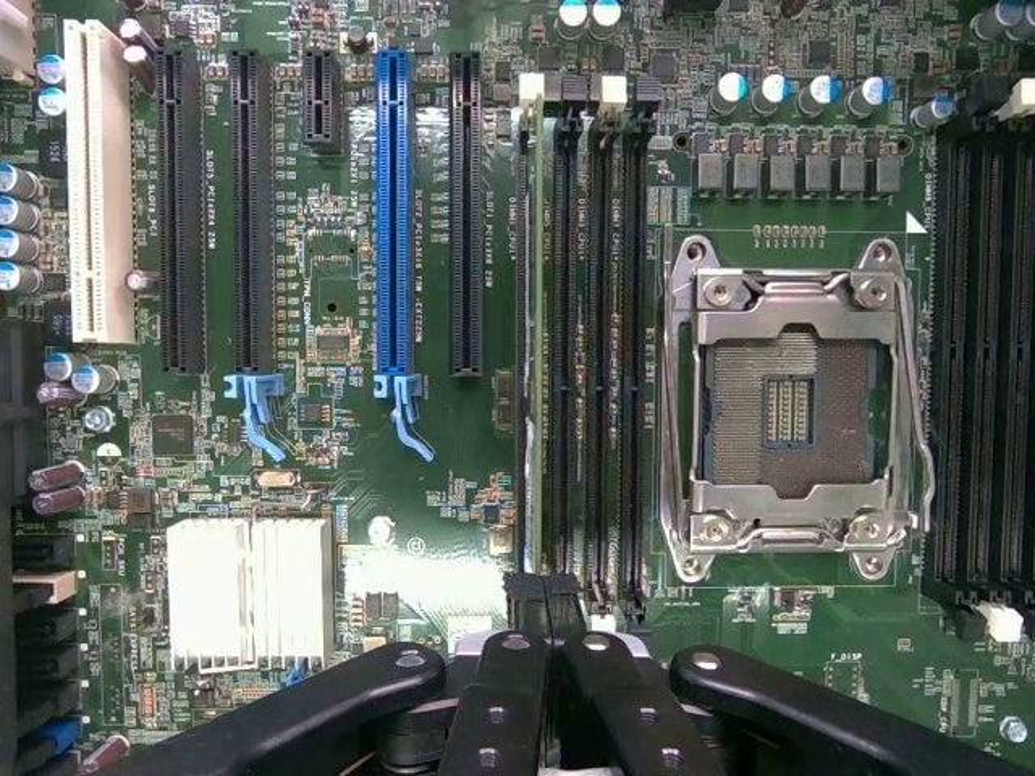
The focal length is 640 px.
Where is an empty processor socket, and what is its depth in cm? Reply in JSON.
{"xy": [794, 404], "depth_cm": 18.8}
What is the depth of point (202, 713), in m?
0.19
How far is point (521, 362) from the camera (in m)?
0.18
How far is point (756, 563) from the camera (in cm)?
19.2
